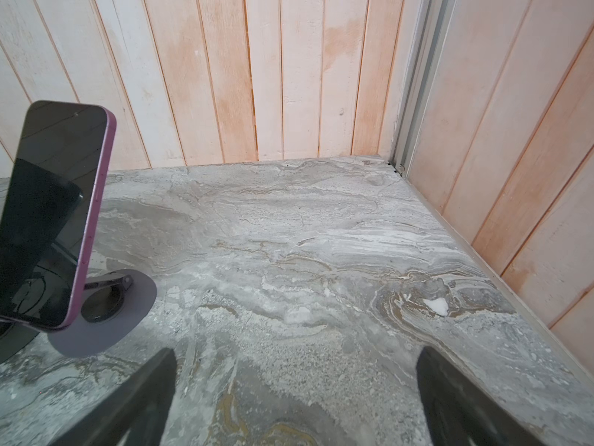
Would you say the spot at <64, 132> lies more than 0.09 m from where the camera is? Yes
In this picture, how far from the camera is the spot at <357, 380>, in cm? 18.7 cm
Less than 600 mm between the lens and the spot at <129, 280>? Yes
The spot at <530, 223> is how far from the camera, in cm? 28.3 cm
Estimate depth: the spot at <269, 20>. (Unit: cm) 37.1 cm
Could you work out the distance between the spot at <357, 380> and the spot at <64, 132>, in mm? 272 mm
